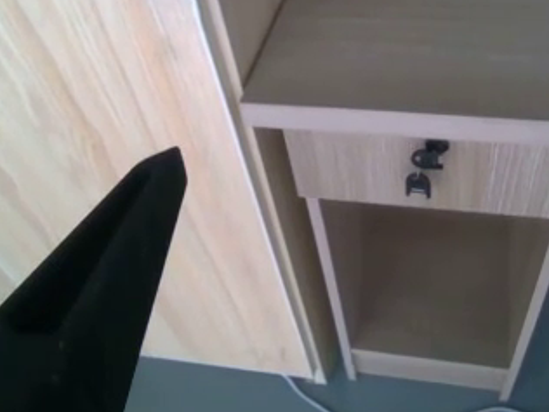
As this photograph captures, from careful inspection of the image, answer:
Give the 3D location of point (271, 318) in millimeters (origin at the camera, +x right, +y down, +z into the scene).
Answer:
(1, 165, 845)

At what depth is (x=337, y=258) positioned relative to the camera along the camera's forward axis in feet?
2.57

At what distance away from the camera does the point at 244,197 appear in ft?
2.05

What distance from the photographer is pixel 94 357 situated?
0.306 feet

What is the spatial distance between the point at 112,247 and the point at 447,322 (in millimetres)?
940

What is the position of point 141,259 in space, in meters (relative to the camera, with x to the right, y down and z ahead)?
(-0.024, 0.010, 0.111)

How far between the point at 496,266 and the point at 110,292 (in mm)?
998

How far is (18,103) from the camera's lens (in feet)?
1.96

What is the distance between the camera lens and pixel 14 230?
0.81m

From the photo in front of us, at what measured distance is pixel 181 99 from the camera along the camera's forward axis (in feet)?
1.75

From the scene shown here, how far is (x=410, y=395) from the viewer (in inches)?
40.26

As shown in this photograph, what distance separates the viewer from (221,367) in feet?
3.61

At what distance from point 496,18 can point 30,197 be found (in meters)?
0.57

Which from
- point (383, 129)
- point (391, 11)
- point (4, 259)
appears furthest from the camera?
point (4, 259)

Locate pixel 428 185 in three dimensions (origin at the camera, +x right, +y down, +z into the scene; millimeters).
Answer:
(148, -19, 530)

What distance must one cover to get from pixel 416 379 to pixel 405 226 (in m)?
0.28

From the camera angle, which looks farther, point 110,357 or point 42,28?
point 42,28

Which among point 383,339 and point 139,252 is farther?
point 383,339

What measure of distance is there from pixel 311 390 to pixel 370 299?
202mm

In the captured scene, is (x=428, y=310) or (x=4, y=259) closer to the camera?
(x=4, y=259)

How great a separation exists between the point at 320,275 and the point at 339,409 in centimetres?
31.8

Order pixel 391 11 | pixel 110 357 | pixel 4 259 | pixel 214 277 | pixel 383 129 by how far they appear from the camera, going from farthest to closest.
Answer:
pixel 4 259
pixel 214 277
pixel 391 11
pixel 383 129
pixel 110 357

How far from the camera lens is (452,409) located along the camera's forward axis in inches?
39.31
